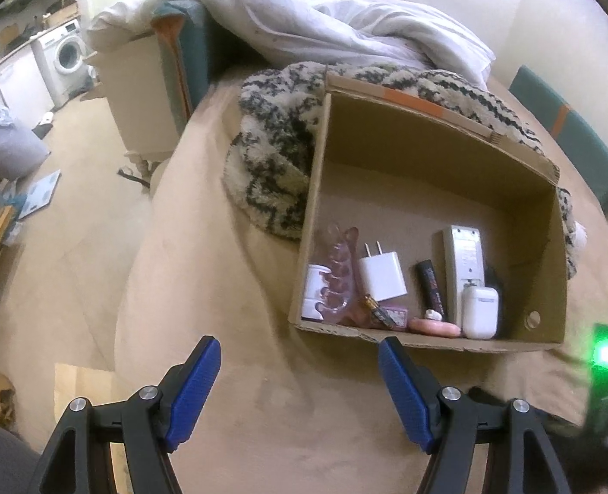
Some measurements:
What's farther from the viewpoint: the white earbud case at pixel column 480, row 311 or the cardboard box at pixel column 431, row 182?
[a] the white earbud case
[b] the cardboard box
b
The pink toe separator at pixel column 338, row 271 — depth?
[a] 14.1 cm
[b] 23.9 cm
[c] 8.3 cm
b
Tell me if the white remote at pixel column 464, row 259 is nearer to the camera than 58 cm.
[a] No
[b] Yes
b
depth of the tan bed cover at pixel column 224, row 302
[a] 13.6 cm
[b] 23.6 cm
b
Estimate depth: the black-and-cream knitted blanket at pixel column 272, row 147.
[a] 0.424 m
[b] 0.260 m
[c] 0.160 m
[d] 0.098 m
b
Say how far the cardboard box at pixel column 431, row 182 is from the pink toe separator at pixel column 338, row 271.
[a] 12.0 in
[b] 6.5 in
b
